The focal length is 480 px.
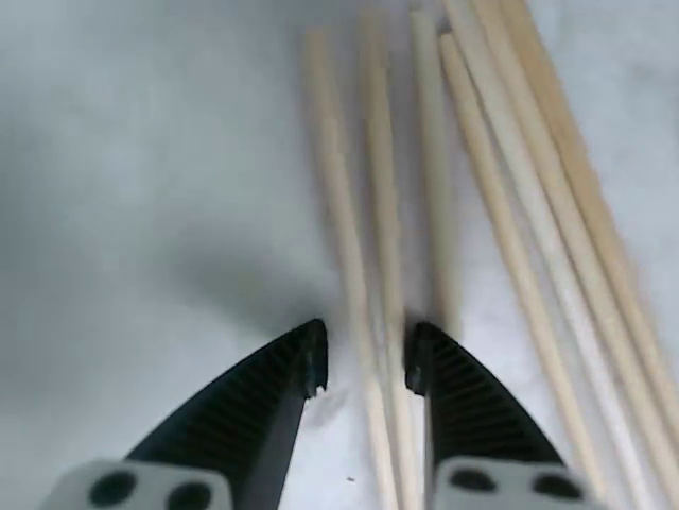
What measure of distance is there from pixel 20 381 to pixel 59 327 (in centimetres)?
2.1

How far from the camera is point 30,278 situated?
0.126 meters

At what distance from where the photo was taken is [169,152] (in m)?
0.116

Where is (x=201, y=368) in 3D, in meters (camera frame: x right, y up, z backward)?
(-0.042, -0.032, -0.136)

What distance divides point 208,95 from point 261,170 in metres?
0.021

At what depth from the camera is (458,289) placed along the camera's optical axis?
13.4cm

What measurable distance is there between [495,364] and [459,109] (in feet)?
0.232

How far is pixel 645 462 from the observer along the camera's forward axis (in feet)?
0.470

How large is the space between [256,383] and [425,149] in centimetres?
6.8

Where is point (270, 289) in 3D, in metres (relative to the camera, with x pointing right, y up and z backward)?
(-0.022, -0.009, -0.131)

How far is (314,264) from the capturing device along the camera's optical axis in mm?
131

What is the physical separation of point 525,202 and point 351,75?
0.183ft

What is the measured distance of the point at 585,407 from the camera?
0.143 metres

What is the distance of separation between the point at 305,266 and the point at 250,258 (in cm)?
1.5

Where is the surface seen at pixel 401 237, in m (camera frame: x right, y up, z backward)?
(0.014, 0.005, -0.131)

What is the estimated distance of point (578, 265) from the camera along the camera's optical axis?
0.426ft

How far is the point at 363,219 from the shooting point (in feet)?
0.420

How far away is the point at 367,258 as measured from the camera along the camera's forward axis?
13.2 centimetres
